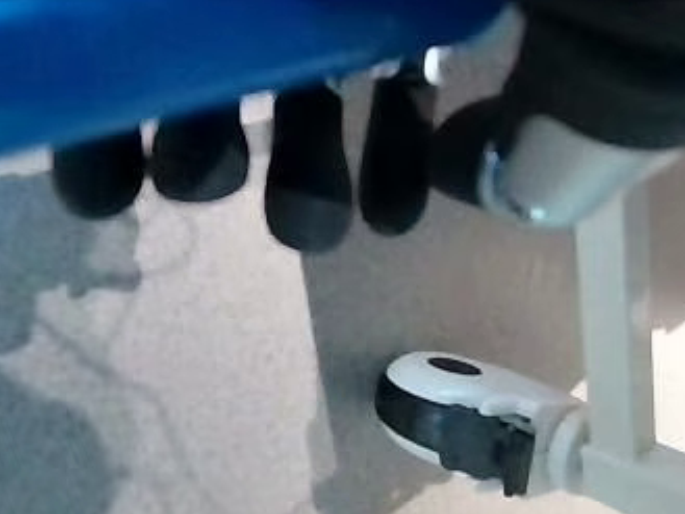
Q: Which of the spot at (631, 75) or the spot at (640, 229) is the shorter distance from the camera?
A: the spot at (631, 75)
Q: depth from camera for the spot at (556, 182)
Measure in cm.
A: 9.6 centimeters
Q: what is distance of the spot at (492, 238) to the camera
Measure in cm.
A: 61.1 centimeters
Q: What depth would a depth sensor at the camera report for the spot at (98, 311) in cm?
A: 40.5 centimeters
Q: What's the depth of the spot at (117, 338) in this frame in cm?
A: 41.5 centimeters
